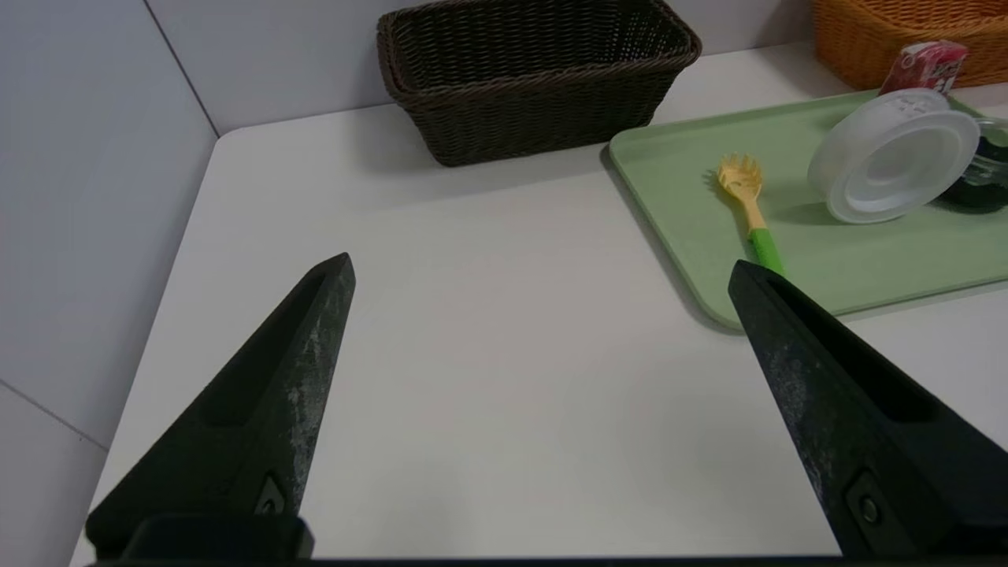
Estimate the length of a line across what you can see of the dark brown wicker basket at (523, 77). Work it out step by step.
Real span ~ 28.8 cm
Edges: (389, 92), (700, 44)
Apparent span = sqrt((700 - 389)**2 + (92 - 44)**2) = 315 px
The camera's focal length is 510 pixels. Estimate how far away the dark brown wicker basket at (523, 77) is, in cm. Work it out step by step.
Distance from the camera = focal length * real span / apparent span = 510 * 28.8 / 315 = 46.6 cm
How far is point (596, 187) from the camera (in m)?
0.493
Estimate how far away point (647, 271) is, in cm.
41.5
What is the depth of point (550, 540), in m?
0.286
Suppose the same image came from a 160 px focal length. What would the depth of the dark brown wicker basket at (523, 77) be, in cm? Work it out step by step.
Distance from the camera = focal length * real span / apparent span = 160 * 28.8 / 315 = 14.6 cm
